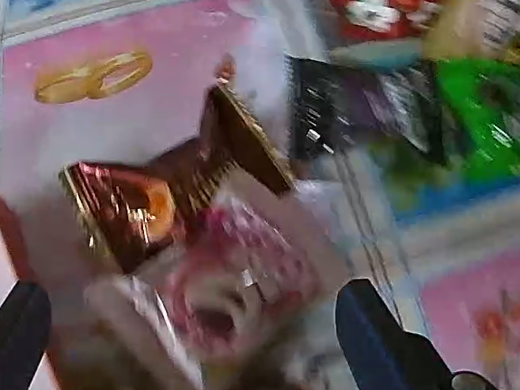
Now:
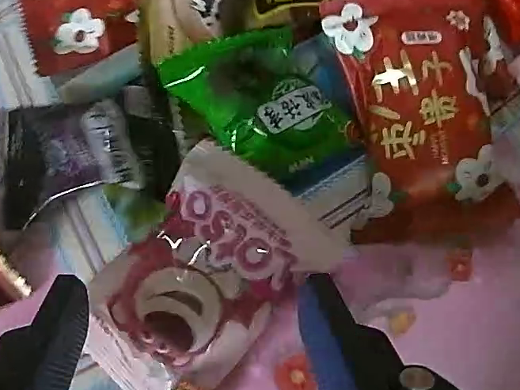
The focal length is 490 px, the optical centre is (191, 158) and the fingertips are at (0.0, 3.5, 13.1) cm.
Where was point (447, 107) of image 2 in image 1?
out of view
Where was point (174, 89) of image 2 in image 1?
[444, 84]
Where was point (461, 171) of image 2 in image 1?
out of view
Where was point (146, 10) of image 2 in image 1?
[440, 17]
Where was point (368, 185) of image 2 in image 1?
out of view
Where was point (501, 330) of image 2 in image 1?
out of view
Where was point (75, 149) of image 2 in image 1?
[376, 106]
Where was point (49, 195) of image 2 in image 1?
[340, 135]
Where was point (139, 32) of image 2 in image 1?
[424, 31]
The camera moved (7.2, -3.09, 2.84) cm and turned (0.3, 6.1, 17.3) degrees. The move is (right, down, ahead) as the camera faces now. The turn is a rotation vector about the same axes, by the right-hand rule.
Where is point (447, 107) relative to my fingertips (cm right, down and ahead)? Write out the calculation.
Match in image 1: out of view, so can't triangulate
Depth ≈ 11.9 cm
Right of the camera ≈ 6.9 cm
Down from the camera ≈ -1.4 cm
From the fingertips = (right, down, depth) - fingertips = (6.9, -1.4, 11.9) - (0.0, 3.5, 13.1) = (6.9, -4.9, -1.2) cm
If I closed now, would that point be between the fingertips? no
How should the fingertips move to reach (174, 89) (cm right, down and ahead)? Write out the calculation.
Match in image 1: (444, 84)
Lens distortion: too large to triangulate
Depth ≈ 14.8 cm
Right of the camera = (x - centre x) * depth / focal length = (174 - 191) * 14.8 / 490 = -0.5 cm
Down from the camera = (y - centre y) * depth / focal length = (89 - 158) * 14.8 / 490 = -2.1 cm
From the fingertips = (right, down, depth) - fingertips = (-0.5, -2.1, 14.8) - (0.0, 3.5, 13.1) = (-0.5, -5.6, 1.7) cm
If I closed now, would that point be between the fingertips? no
